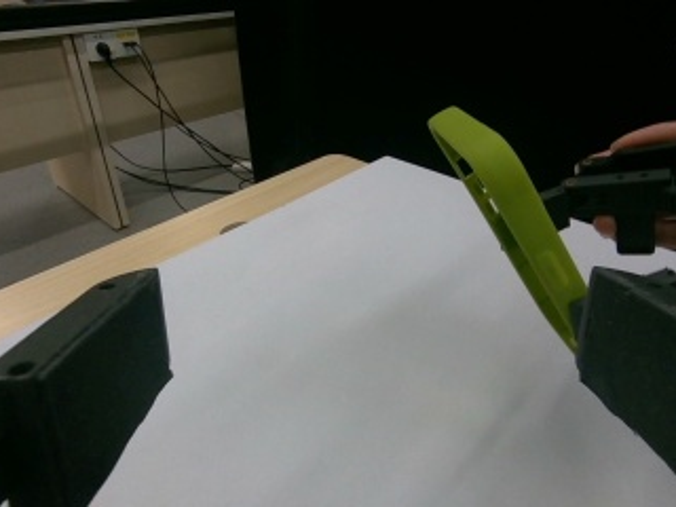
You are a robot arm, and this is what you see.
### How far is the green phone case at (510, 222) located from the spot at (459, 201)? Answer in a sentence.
Taking depth into account, the green phone case at (510, 222) and the spot at (459, 201) are 38.7 centimeters apart.

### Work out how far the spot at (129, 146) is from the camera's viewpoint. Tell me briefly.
The depth of the spot at (129, 146) is 226.6 centimeters.

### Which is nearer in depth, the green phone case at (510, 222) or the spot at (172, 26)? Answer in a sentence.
Checking the green phone case at (510, 222) against the spot at (172, 26), the one with less depth is the green phone case at (510, 222).

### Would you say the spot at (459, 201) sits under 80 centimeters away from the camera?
Yes.

